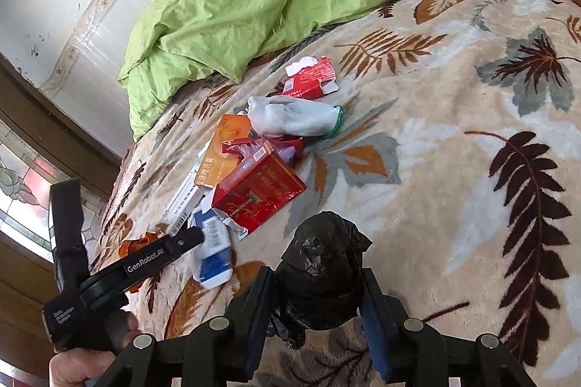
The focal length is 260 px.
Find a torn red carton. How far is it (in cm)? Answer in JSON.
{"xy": [262, 184], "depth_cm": 22.9}
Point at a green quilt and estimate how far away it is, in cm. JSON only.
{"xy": [236, 7], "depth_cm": 40.1}
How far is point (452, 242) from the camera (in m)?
0.153
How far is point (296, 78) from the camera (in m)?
0.352
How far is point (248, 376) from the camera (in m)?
0.063
